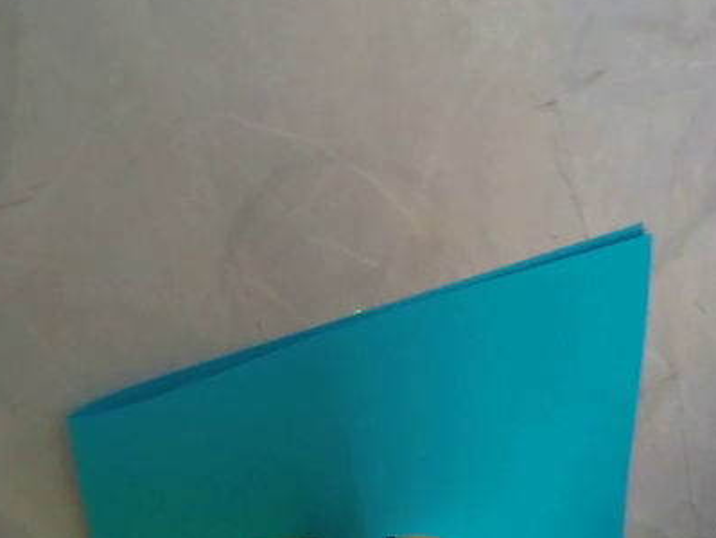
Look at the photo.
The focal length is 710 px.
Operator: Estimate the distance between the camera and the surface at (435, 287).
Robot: It's about 9.4 cm away.
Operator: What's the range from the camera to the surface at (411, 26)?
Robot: Depth: 8.3 cm.
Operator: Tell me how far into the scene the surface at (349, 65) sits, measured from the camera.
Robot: Roughly 7.9 cm from the viewpoint.
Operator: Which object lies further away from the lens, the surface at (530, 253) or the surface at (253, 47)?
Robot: The surface at (530, 253) is the more distant one.
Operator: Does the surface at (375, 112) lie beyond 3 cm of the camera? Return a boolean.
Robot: true
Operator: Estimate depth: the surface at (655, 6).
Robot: 10.8 cm from the camera.
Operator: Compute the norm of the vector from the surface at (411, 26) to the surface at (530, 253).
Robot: Straight line: 3.8 cm.
